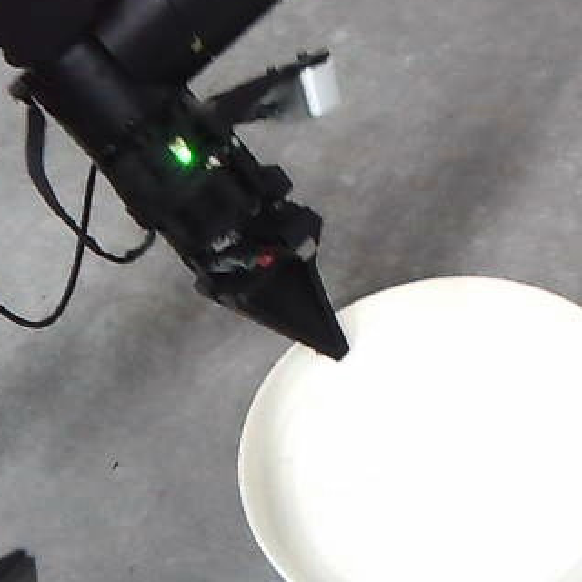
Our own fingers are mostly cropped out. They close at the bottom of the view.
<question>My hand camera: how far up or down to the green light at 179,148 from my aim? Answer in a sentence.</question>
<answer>In gripper coordinates, the vertical delta from the gripper's pointing axis to the green light at 179,148 is 3.5 cm up.</answer>
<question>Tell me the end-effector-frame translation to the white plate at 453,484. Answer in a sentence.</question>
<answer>The TCP reaches the white plate at 453,484 after a tool-frame translation of 5.9 cm to the right, 12.8 cm down and 26.2 cm forward.</answer>
